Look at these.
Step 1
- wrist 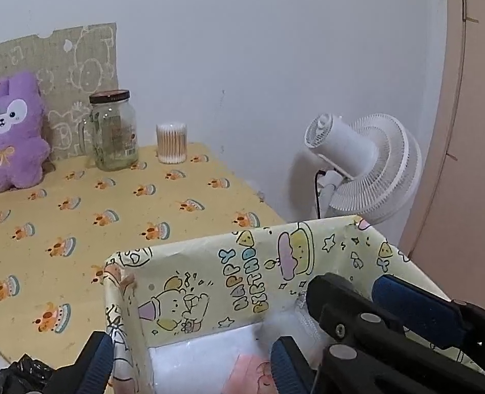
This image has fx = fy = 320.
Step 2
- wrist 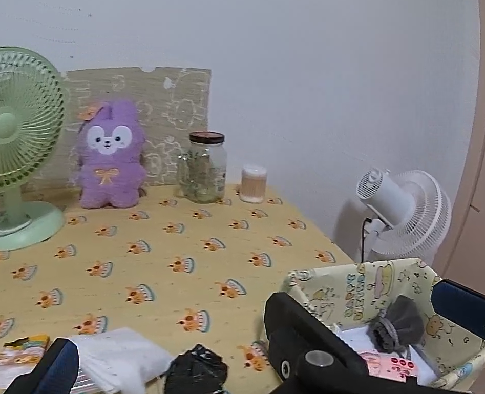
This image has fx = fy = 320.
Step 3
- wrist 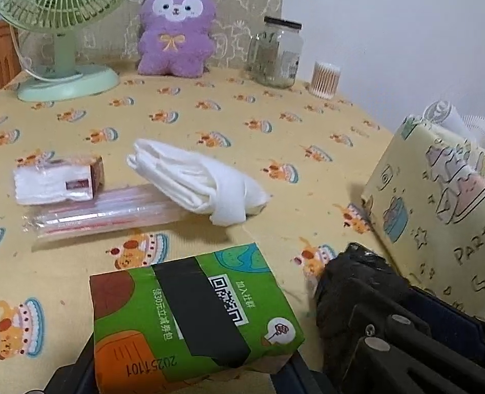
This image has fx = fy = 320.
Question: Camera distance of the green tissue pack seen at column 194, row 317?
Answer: 9.7cm

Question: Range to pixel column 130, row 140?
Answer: 30.6cm

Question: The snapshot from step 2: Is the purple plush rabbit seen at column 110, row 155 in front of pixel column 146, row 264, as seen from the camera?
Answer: no

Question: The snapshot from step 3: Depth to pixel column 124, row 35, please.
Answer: 57.2cm

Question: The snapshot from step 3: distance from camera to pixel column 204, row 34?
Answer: 53.4cm

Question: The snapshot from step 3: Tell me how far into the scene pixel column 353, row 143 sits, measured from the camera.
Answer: 42.2cm

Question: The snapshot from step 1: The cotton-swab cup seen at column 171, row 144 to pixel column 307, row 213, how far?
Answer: 53.6cm

